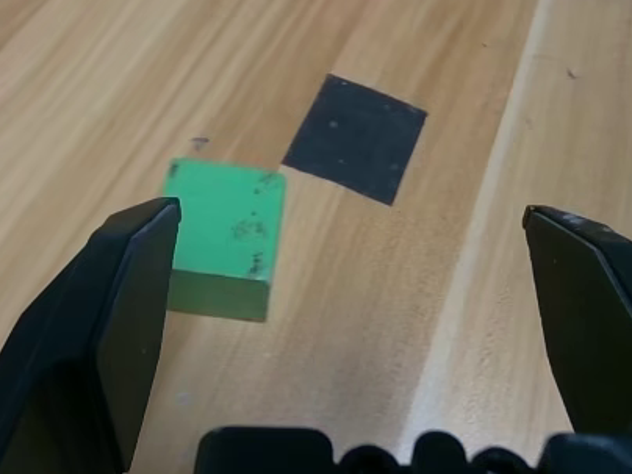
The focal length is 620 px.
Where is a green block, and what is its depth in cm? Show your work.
Location: (230, 204)
Edges: (207, 313), (227, 166)
Size in the image = √((227 - 207)² + (313 - 166)²) = 148 px
True size ≈ 5.1 cm
Distance from the camera = focal length × true size / size in the image = 620 × 5.1 / 148 = 21.4 cm
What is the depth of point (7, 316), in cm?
21.2
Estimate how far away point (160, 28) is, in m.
0.287
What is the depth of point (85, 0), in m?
0.293
